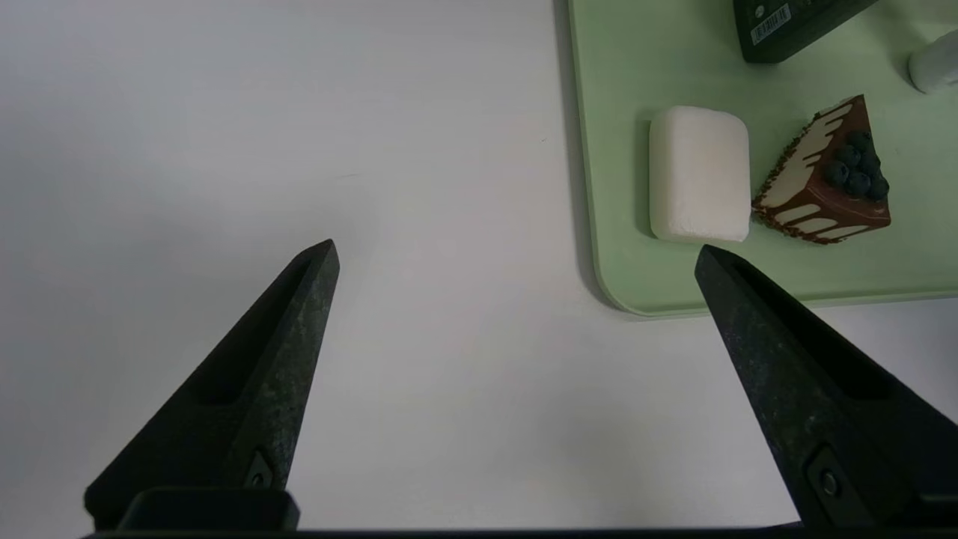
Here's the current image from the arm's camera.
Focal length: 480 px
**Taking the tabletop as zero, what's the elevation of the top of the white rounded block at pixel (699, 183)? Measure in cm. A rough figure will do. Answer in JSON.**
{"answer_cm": 3}

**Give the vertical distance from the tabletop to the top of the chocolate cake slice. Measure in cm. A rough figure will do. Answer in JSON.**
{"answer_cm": 5}

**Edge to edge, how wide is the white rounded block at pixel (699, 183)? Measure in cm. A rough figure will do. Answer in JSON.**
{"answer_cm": 6}

